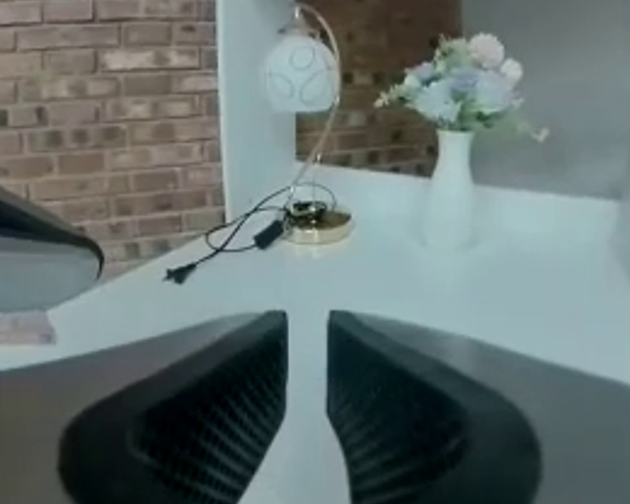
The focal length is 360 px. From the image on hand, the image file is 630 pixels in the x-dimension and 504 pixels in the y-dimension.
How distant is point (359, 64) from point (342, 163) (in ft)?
0.949

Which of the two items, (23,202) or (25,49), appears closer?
(23,202)

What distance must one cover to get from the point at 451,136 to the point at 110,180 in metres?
0.765

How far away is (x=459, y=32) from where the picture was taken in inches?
38.49

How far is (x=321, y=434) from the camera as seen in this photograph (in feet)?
1.037

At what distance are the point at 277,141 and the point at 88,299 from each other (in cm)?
47.5

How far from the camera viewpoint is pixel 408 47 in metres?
0.937

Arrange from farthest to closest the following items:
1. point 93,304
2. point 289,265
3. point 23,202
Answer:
1. point 289,265
2. point 93,304
3. point 23,202

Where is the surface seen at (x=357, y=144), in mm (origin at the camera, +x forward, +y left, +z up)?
(1015, -124, 306)

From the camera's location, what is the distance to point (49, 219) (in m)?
0.167

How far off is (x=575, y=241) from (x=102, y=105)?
1.022 m

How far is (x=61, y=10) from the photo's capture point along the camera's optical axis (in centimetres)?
58.7

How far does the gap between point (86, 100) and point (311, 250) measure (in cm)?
61.5

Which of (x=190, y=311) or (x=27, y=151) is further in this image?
(x=27, y=151)

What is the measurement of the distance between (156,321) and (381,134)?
0.826m

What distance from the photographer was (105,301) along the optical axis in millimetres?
477

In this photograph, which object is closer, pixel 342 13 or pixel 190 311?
pixel 190 311

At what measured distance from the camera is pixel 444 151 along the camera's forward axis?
0.543 meters

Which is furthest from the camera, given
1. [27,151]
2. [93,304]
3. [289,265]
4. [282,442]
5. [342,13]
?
[342,13]

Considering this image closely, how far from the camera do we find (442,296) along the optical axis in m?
0.491

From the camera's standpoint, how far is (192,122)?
0.821m

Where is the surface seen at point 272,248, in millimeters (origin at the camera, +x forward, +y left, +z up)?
(626, 71, 5)

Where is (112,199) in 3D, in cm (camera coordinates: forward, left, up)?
(83.1, 49.6, 10.7)
